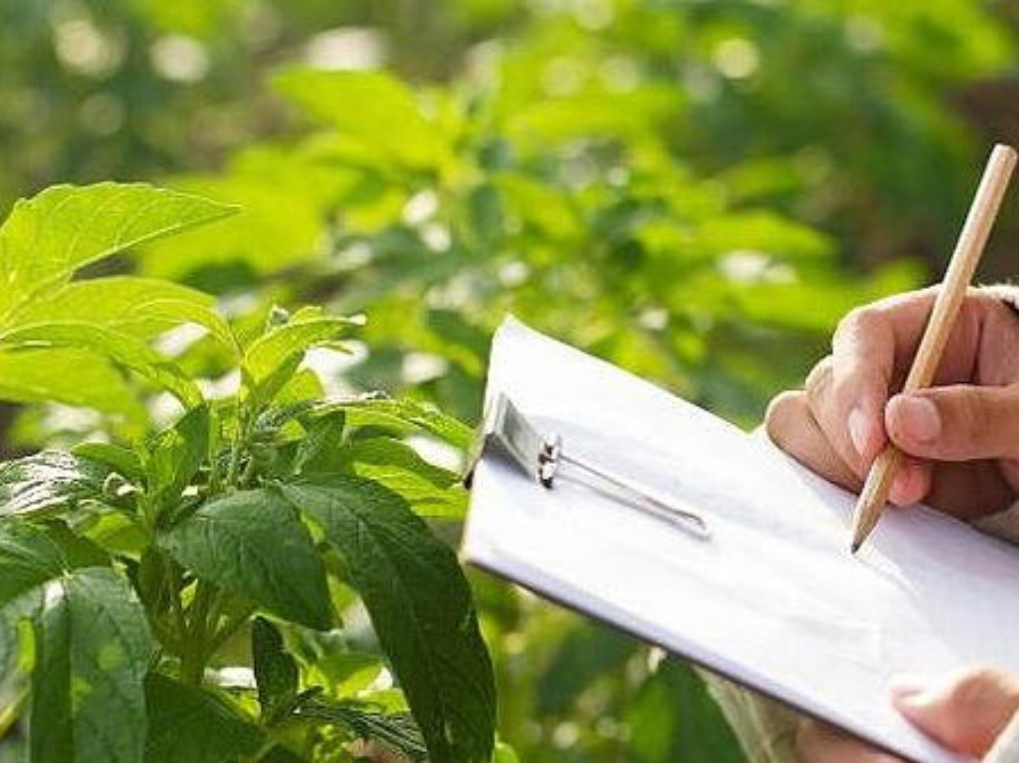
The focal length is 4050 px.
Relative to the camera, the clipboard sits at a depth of 114.1 cm.
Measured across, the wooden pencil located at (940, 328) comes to 0.7 cm.
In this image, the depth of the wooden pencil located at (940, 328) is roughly 118.1 cm.
